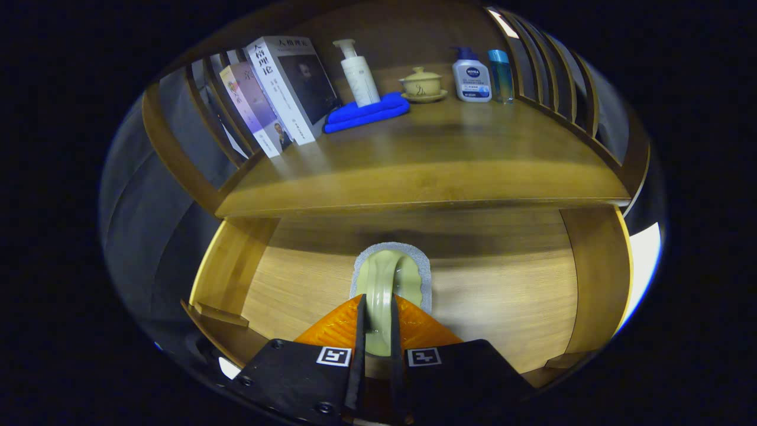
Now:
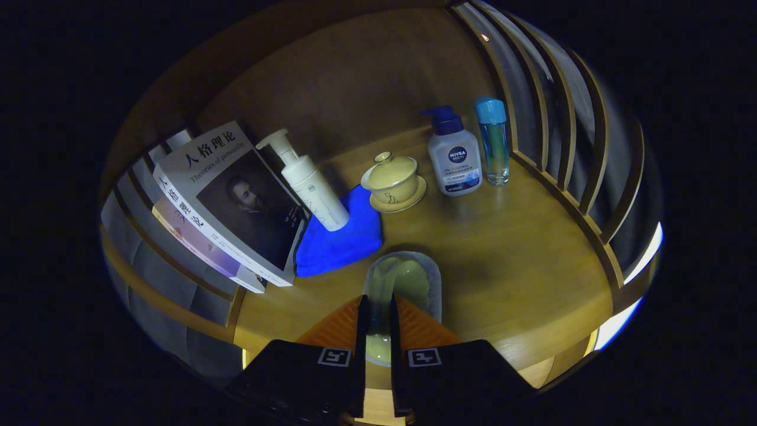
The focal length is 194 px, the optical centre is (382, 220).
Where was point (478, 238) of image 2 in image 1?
[486, 116]
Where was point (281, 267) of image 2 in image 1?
[312, 123]
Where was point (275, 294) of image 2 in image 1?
[290, 156]
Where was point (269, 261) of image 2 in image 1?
[306, 114]
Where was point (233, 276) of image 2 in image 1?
[261, 128]
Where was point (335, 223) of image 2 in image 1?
[369, 100]
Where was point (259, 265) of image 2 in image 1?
[297, 112]
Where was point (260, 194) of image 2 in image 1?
[314, 76]
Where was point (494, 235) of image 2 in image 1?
[498, 117]
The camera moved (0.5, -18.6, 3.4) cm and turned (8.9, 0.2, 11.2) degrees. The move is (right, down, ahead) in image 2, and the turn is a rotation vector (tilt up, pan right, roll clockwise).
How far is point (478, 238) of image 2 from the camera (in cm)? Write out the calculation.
Match in image 1: (486, 116)
Lens distortion: too large to triangulate
Estimated depth ≈ 20.3 cm
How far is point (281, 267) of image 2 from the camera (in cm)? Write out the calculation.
Match in image 1: (312, 123)
Lens distortion: too large to triangulate
Estimated depth ≈ 24.3 cm
